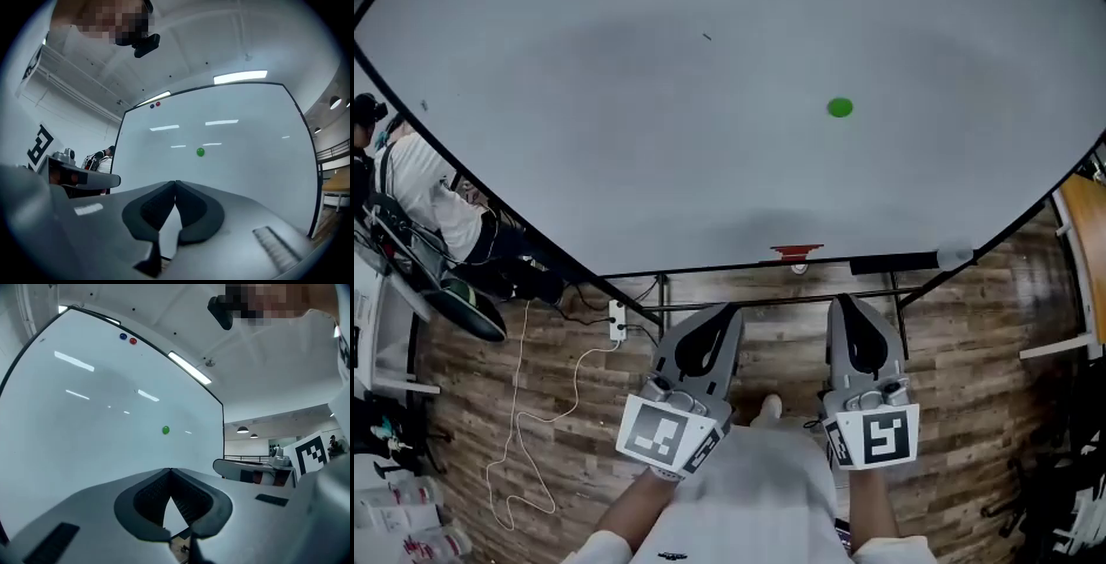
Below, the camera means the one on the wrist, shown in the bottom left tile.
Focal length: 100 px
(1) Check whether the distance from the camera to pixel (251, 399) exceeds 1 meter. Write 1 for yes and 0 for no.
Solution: 1
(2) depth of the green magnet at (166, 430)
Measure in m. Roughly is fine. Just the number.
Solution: 0.37
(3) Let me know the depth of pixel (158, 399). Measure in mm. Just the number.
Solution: 356
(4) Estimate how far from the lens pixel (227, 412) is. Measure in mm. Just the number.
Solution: 3114
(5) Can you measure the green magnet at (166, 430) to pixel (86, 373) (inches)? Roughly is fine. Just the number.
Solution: 12
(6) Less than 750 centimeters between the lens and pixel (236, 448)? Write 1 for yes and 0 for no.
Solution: 1
